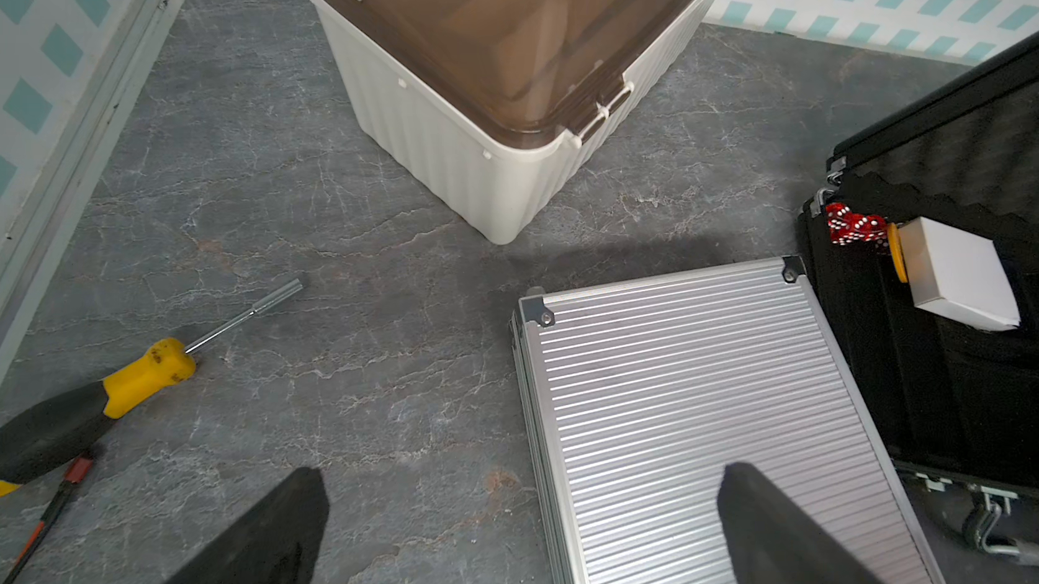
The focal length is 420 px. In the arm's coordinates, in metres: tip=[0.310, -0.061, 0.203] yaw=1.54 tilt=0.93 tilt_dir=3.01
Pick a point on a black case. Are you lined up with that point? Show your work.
Black case: at (990, 409)
Going straight down, the gripper lands at: (482, 480)
Gap right in the image: about 0.382 m
Gap up in the image: about 0.044 m
Image right, in the arm's axes = (cos(yaw), sin(yaw)) = (cos(1.54), sin(1.54)) = (0.031, 1.000)
Image up, in the arm's axes = (-sin(yaw), cos(yaw)) = (-1.000, 0.031)
Move = gap right * image right + gap up * image up = 0.382 * (0.031, 1.000) + 0.044 * (-1.000, 0.031) = (-0.032, 0.383) m
New position = tip + move = (0.310, -0.061) + (-0.032, 0.383) = (0.278, 0.322) m
Length of the move = sqrt((-0.032)^2 + 0.383^2) = 0.384 m
Lined up (within 0.02 m)? 0.384 >= 0.02, so no
